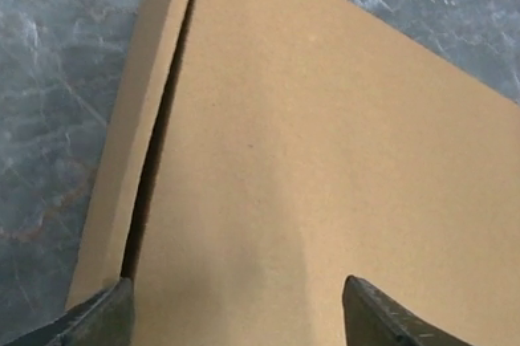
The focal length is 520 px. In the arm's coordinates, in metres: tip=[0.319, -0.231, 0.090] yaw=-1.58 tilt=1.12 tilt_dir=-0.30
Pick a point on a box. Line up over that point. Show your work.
Box: at (293, 149)
Where the gripper would land: (210, 293)
Error right in the image: about 0.032 m
Error up in the image: about 0.050 m
Image right, in the arm's axes = (cos(yaw), sin(yaw)) = (cos(-1.58), sin(-1.58)) = (-0.009, -1.000)
Image up, in the arm's axes = (-sin(yaw), cos(yaw)) = (1.000, -0.009)
Move = error right * image right + error up * image up = 0.032 * (-0.009, -1.000) + 0.050 * (1.000, -0.009) = (0.050, -0.032) m
Target = tip + move = (0.319, -0.231) + (0.050, -0.032) = (0.369, -0.263) m
Length of the move = sqrt(0.050^2 + (-0.032)^2) = 0.059 m
Lined up already (within 0.02 m)? 0.059 >= 0.02, so no
